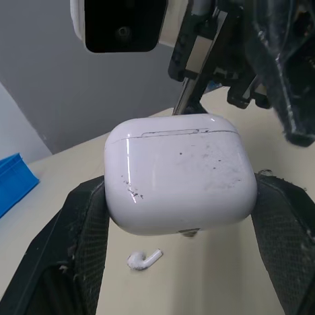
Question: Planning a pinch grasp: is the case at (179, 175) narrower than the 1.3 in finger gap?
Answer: no

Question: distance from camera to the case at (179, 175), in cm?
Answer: 8.4 cm

